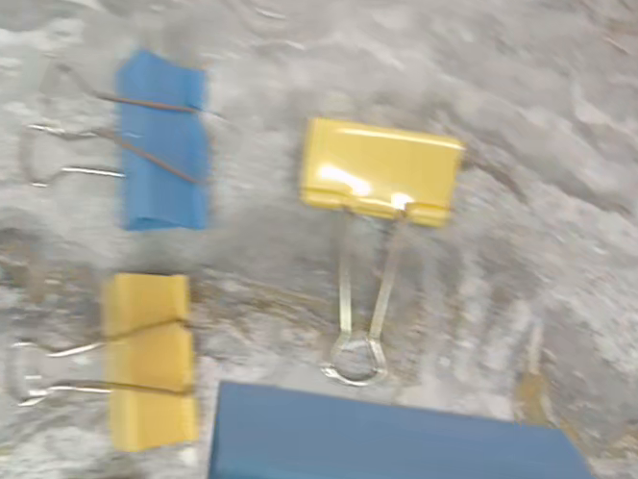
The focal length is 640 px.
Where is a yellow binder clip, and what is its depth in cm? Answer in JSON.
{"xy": [147, 342], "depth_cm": 20.2}
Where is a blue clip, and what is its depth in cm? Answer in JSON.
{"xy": [159, 98], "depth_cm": 20.9}
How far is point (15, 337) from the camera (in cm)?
21.4
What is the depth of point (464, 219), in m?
0.231
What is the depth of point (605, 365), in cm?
23.2
